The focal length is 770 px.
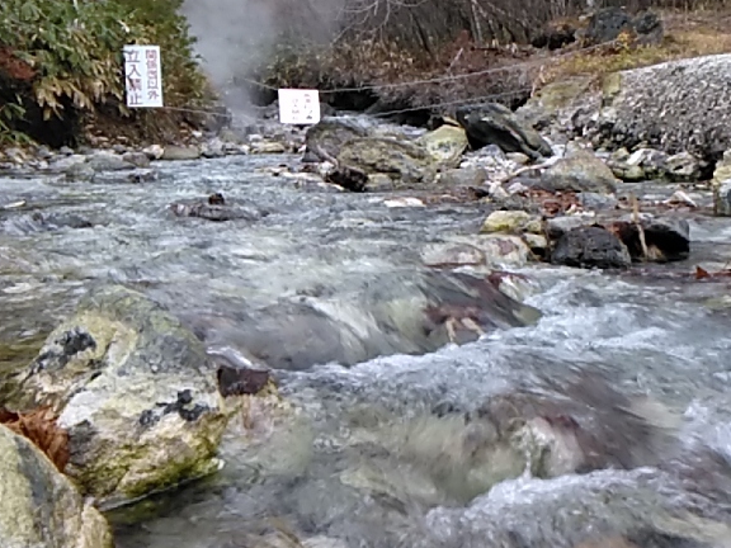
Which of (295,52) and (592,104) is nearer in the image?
(592,104)

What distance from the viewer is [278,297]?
7.99ft

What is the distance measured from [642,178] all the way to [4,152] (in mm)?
5818

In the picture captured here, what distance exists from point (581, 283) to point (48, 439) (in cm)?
202

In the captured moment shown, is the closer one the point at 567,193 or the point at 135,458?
the point at 135,458

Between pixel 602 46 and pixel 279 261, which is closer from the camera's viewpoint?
pixel 279 261

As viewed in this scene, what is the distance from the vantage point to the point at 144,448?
1.39 m

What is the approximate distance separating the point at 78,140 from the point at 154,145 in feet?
3.69

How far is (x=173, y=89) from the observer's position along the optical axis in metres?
10.8

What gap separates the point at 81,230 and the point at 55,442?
2.81 metres

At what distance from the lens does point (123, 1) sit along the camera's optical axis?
11.2 m

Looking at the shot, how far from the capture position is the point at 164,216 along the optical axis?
4.43 meters

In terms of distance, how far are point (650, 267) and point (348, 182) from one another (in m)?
3.34

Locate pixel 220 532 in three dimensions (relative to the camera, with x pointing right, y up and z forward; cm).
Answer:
(-23, -41, 128)

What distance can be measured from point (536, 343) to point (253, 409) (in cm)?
89

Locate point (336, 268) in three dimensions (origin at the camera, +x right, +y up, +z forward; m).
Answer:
(-0.10, 0.02, 2.81)

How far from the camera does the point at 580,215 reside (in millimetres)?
4252

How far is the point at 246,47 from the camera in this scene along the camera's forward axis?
20.3 m

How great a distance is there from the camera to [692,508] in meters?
1.30

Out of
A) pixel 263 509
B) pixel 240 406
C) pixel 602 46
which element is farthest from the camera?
pixel 602 46

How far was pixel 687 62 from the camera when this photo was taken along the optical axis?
7.30m

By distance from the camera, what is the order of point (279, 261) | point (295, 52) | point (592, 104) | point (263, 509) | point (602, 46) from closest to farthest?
point (263, 509) < point (279, 261) < point (592, 104) < point (602, 46) < point (295, 52)

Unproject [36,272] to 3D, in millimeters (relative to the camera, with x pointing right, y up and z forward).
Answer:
(-1183, 11, 2943)
